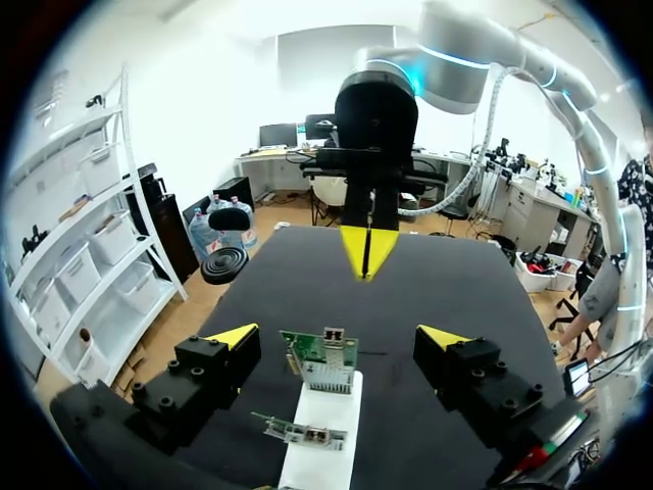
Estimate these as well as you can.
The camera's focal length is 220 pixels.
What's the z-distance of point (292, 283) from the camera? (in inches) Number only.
17.1

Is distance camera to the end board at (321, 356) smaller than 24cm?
yes

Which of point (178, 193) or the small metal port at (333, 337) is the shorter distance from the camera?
small metal port at (333, 337)

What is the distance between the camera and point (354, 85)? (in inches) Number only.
4.7

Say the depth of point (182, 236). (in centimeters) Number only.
147.4

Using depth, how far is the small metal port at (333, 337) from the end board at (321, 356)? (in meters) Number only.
0.031

